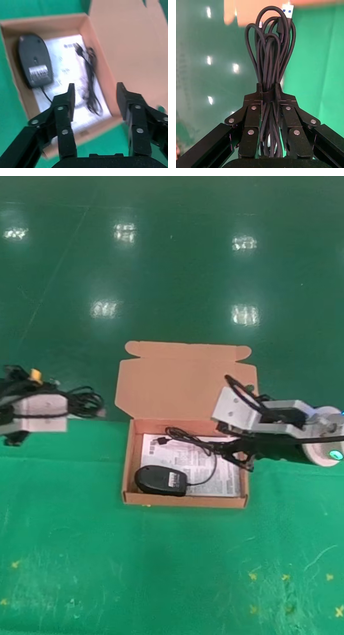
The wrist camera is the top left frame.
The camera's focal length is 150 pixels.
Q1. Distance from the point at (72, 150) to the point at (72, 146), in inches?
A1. 0.1 inches

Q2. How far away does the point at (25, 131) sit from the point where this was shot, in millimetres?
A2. 95 millimetres

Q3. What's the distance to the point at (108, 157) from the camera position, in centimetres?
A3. 7.1 centimetres

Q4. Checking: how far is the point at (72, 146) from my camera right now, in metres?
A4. 0.084 metres

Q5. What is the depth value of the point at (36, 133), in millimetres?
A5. 96 millimetres

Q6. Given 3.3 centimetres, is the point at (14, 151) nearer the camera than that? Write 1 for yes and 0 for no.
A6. 0

